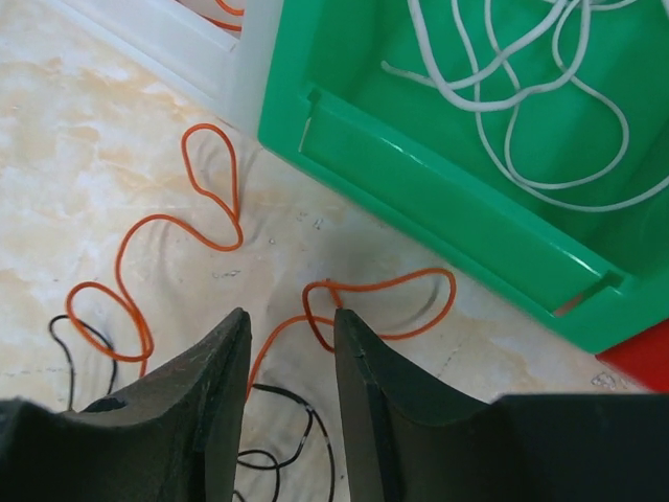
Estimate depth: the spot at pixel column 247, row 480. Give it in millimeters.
169mm
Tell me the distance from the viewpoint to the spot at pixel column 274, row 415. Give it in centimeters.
17.0cm
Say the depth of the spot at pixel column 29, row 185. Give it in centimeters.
18.5cm
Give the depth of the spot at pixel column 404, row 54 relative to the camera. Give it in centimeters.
16.8cm
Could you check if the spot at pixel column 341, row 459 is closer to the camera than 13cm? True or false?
false
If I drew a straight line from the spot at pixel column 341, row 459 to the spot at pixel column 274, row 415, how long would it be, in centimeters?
2.9cm
